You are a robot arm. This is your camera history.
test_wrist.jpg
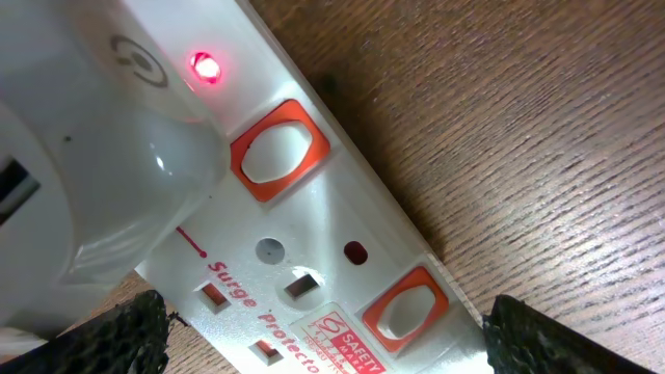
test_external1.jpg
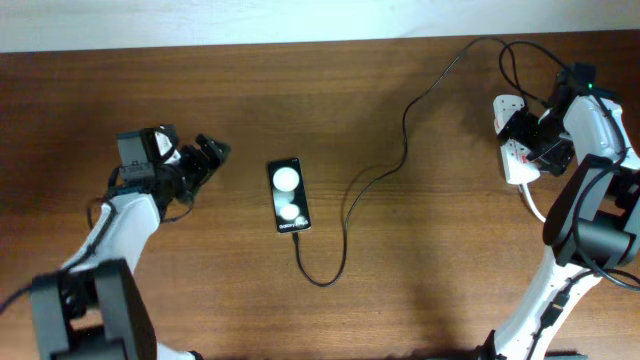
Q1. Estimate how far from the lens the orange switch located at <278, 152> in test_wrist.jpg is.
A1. 7.7 centimeters.

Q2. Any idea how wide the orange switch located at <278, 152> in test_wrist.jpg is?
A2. 2.1 centimeters.

